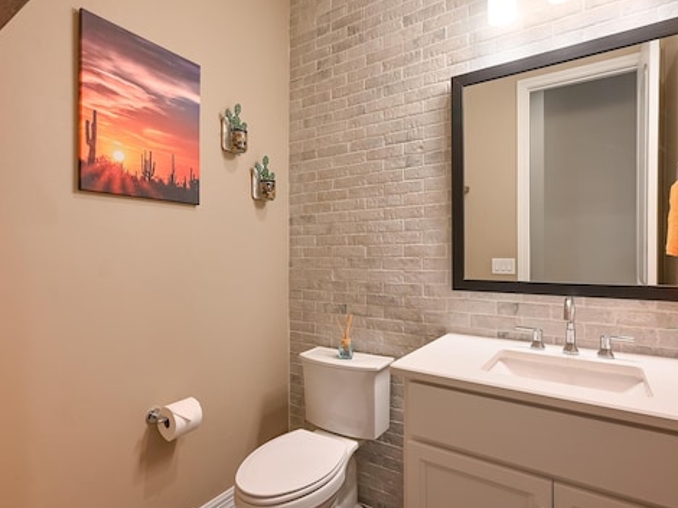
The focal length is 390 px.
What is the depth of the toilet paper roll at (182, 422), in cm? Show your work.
Edge pixels: (157, 430), (201, 406)
Actual size ≈ 20.1 cm
Size in the image = √((201 - 157)² + (430 - 406)²) = 50 px
Depth = focal length × actual size / size in the image = 390 × 20.1 / 50 = 156.8 cm
